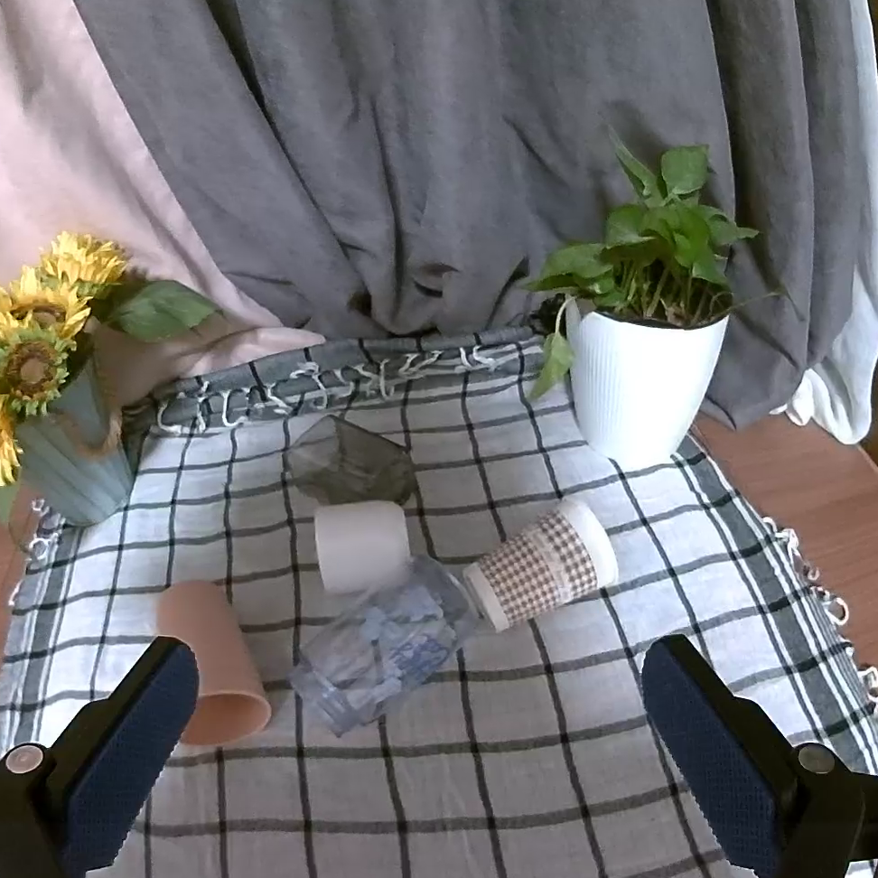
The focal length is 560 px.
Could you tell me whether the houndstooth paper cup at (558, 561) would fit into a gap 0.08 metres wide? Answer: yep
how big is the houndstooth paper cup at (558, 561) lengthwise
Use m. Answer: 0.099 metres
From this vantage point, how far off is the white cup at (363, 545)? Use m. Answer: 0.405 metres
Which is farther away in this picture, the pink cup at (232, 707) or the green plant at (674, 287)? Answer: the green plant
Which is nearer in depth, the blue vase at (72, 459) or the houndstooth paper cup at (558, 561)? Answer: the houndstooth paper cup
